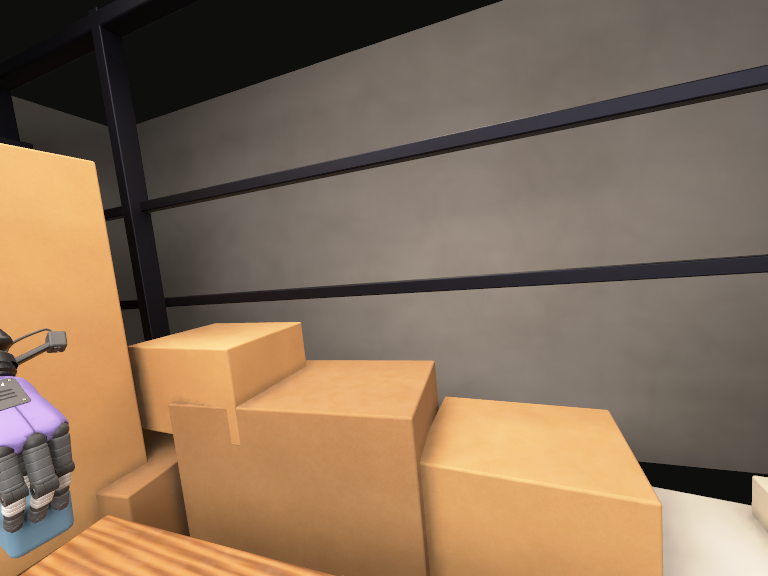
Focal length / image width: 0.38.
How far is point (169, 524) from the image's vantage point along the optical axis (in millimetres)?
1074

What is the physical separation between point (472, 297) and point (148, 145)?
3031 millimetres

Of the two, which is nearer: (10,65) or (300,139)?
(10,65)

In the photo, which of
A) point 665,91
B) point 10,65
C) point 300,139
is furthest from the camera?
point 300,139

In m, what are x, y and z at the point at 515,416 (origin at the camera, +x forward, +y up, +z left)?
(1.053, -0.431, -0.441)

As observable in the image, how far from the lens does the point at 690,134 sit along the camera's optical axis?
158.9cm

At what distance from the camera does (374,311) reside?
2.26 m

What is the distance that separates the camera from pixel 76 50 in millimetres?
1284

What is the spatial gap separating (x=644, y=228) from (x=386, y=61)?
182.4cm

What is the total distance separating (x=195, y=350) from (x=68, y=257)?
1.519 feet

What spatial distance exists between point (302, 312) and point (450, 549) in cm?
186.4

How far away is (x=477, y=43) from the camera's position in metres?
1.84

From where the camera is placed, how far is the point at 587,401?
74.20 inches

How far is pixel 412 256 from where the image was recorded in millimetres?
2121

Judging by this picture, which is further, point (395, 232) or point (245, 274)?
point (245, 274)

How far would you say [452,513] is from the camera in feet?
2.78

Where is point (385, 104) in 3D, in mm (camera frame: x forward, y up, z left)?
(2058, 1201, -10)

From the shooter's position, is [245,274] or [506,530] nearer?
[506,530]

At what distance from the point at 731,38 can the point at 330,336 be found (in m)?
2.74

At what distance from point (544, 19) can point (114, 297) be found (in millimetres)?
2433

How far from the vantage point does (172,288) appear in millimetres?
2868

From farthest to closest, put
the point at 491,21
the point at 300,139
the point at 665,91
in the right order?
the point at 300,139
the point at 491,21
the point at 665,91

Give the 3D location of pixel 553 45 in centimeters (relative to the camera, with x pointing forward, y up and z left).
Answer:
(172.8, 133.3, -93.2)
